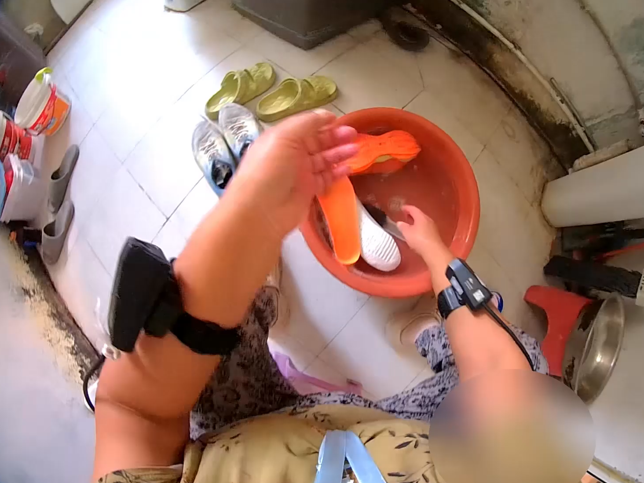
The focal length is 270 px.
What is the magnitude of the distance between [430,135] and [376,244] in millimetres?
323

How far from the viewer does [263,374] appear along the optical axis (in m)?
0.321

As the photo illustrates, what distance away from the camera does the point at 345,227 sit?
0.629 metres

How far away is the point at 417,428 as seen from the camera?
19.8cm

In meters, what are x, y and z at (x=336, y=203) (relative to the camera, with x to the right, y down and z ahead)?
(0.034, -0.089, 0.628)

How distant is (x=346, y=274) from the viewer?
1.924 ft

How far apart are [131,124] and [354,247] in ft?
2.927

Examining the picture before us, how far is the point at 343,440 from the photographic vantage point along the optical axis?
7.76 inches

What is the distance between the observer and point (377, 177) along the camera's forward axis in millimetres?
683

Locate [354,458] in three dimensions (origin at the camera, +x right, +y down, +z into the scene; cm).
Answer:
(2.5, 18.6, 17.6)

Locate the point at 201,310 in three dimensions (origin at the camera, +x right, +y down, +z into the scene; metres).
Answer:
(-0.081, 0.046, 0.165)

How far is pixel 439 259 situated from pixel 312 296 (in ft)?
1.395

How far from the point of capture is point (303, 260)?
743 mm

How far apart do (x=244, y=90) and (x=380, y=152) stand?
1.514 ft

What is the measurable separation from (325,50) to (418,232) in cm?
76.3

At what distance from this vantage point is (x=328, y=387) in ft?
2.203

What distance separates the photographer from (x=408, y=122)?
63.1 centimetres

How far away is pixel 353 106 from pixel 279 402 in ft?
2.733
